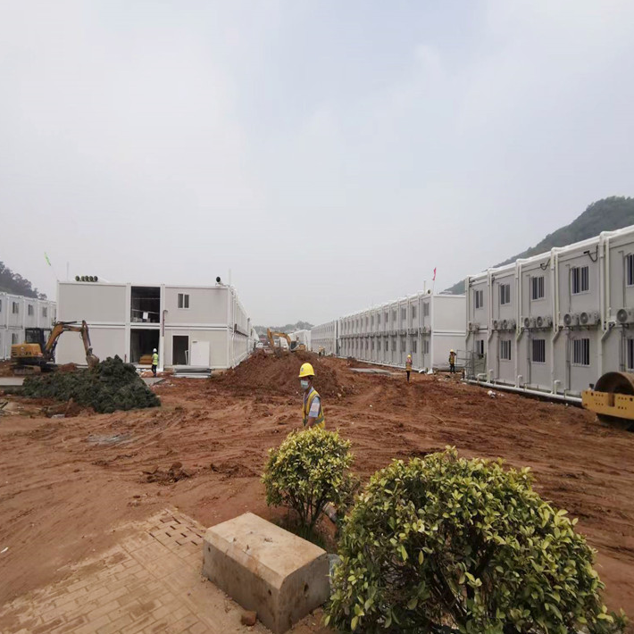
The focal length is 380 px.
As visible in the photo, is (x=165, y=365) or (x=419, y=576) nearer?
(x=419, y=576)

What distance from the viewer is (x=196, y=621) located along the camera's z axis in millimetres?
2891

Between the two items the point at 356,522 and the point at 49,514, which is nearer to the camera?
the point at 356,522

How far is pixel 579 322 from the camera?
1583cm

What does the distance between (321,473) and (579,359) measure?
16327mm

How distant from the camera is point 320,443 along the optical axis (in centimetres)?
433

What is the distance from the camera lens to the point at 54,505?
506 centimetres

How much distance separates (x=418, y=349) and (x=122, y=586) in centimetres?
3287

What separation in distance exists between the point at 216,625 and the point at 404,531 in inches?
73.5

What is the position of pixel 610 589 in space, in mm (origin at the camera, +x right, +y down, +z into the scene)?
(2878, 2695, 3724)

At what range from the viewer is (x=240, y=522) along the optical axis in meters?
3.70

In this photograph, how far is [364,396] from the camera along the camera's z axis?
1735 centimetres

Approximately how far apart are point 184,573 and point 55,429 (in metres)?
8.63

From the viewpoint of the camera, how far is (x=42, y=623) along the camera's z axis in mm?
2846

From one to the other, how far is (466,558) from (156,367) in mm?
24913

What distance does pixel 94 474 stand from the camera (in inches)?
252

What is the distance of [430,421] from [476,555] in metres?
10.5

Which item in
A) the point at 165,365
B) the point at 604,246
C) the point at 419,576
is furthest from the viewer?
the point at 165,365

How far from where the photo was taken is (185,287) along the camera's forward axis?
1075 inches

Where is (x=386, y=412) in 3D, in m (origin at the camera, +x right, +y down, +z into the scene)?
(2.47, 3.50, 13.56)

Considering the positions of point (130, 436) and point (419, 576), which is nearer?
point (419, 576)

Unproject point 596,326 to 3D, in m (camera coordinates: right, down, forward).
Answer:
(10.95, 0.42, 15.30)

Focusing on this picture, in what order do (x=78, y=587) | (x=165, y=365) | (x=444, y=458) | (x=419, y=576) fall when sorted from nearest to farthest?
(x=419, y=576) < (x=444, y=458) < (x=78, y=587) < (x=165, y=365)
